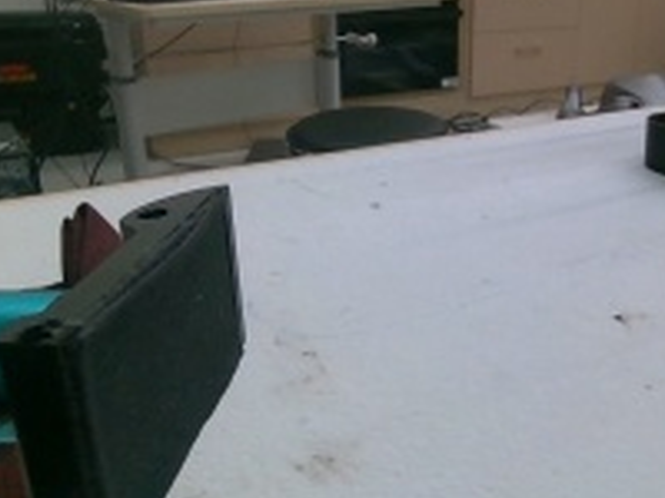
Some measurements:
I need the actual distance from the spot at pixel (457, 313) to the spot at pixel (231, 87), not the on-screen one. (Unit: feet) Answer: 5.7
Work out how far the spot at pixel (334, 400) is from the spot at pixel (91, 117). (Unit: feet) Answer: 8.0
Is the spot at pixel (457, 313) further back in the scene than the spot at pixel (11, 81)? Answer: No
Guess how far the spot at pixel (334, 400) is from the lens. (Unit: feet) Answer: 0.7
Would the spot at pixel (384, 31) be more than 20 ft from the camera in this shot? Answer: No
